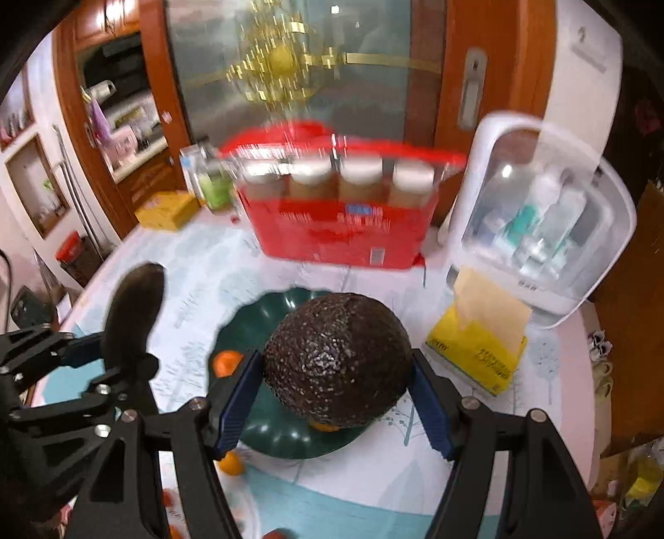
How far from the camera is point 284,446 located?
0.25 meters

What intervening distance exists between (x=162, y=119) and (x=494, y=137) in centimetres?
75.4

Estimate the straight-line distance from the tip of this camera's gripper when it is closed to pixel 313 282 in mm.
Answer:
294

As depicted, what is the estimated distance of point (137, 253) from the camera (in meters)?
0.49

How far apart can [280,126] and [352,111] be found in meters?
0.21

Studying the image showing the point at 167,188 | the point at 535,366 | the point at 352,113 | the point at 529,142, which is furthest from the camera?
the point at 167,188

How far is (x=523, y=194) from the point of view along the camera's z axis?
291 mm

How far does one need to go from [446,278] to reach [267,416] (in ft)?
1.06

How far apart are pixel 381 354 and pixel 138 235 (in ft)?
2.40

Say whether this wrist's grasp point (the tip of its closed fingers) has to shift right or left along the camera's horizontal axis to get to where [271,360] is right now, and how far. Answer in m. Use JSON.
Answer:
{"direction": "left", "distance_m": 0.028}

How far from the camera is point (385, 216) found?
322 mm

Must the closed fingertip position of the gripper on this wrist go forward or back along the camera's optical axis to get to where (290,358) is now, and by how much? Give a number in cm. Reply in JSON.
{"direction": "back", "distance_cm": 3.0}

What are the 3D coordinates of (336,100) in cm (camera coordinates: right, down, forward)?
(0.7, -35.7, 39.4)

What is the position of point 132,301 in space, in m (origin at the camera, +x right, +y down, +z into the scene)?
(-0.103, 0.008, 0.100)

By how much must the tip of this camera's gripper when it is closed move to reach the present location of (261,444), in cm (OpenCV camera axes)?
(-8.4, 14.9, 11.6)

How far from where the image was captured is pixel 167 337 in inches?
13.99

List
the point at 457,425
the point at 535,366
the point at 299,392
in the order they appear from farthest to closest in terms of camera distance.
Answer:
the point at 535,366
the point at 299,392
the point at 457,425

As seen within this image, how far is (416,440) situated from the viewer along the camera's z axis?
26.0cm

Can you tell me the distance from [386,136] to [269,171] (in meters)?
0.28

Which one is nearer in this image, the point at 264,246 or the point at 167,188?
the point at 264,246

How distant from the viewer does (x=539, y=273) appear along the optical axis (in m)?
0.26

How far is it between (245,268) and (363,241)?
221 mm

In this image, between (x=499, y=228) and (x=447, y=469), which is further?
(x=499, y=228)

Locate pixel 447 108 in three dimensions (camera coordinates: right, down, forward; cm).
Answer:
(19.8, -30.5, 32.6)

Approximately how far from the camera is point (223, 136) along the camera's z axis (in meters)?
0.51

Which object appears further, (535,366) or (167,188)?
(167,188)

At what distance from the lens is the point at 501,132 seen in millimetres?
191
